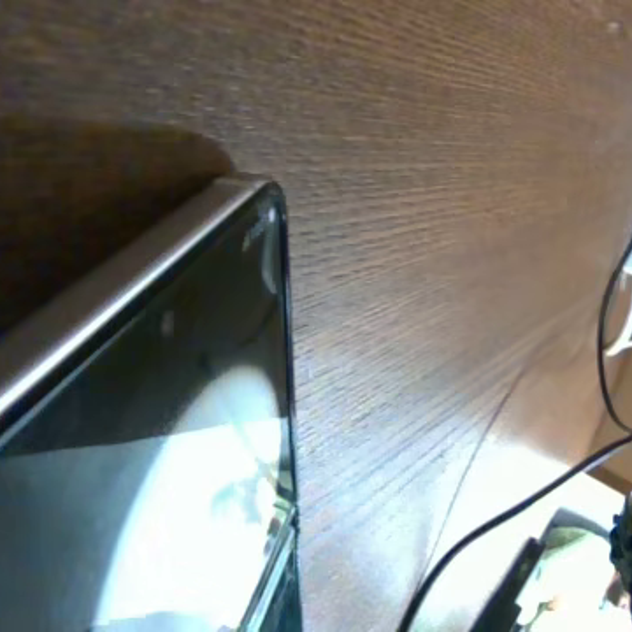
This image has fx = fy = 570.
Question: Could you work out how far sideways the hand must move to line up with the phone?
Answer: Left 3.4 centimeters

